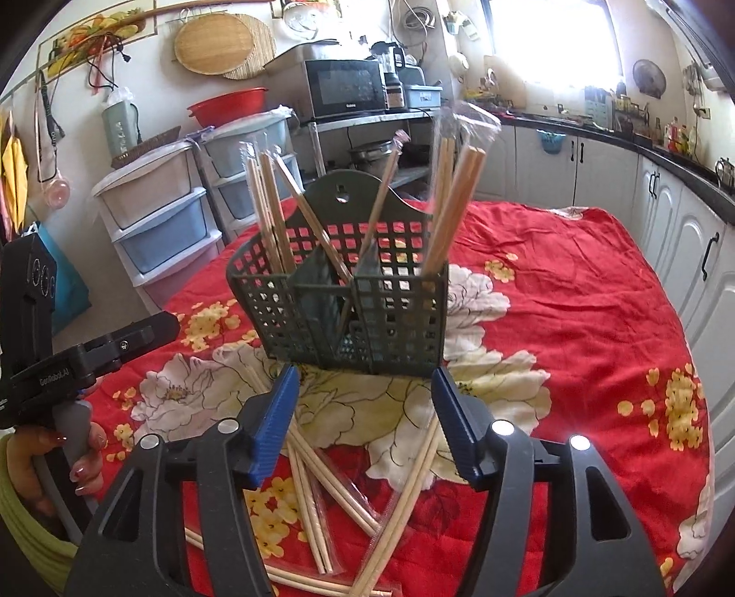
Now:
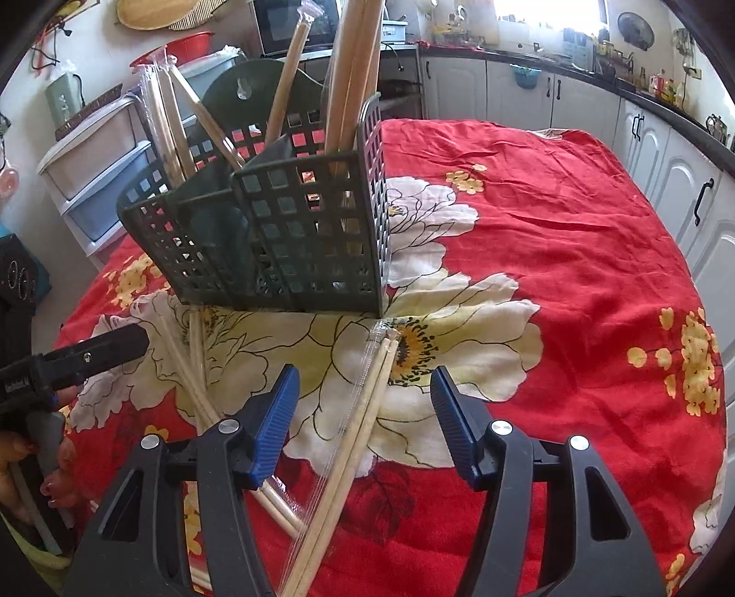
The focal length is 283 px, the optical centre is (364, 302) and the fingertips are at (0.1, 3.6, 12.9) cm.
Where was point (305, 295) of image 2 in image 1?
[383, 363]
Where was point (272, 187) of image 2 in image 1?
[379, 290]
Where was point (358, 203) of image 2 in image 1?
[438, 308]
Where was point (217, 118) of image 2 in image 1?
[316, 212]
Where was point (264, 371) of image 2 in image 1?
[351, 417]
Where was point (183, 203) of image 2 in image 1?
[299, 286]
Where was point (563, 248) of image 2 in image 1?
[573, 328]
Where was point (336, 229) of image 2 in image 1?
[418, 322]
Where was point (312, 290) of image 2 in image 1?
[390, 360]
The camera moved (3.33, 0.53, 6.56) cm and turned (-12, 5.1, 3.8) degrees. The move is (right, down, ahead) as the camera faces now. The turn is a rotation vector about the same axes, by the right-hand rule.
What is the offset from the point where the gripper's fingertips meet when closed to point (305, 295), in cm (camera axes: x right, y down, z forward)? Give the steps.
Match in image 1: (383, 363)
Lens distortion: small
With the camera's turn undone = (383, 363) rotated by (12, -5.1, -3.8) degrees = (360, 302)
Parallax in x = 360 − 305 = 55 px
Pixels from centre = 360 − 364 = -4 px
Depth = (focal length × move right − pixels from centre × move ahead) / parallax = (283 × 3.33 − (-4) × 6.56) / 55 = (942.39 − (-26.24)) / 55 = 968.63 / 55 = 17.6 cm
Right of the camera = (x − centre x) × depth / focal length = (305 − 364) × 17.6 / 283 = -3.7 cm
Down from the camera = (y − centre y) × depth / focal length = (295 − 302) × 17.6 / 283 = -0.4 cm
Offset = (right, down, depth) − fingertips = (-3.7, -0.4, 17.6) − (0.1, 3.6, 12.9) = (-3.8, -4.0, 4.7) cm
If I closed now, would that point be between the fingertips? no
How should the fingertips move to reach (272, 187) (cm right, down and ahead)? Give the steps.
Match in image 1: (379, 290)
Lens distortion: too large to triangulate
Estimated depth ≈ 11.5 cm
Right of the camera ≈ -4.2 cm
Down from the camera ≈ -5.2 cm
Offset = (right, down, depth) − fingertips = (-4.2, -5.2, 11.5) − (0.1, 3.6, 12.9) = (-4.3, -8.8, -1.4) cm
If I closed now, would that point be between the fingertips? no
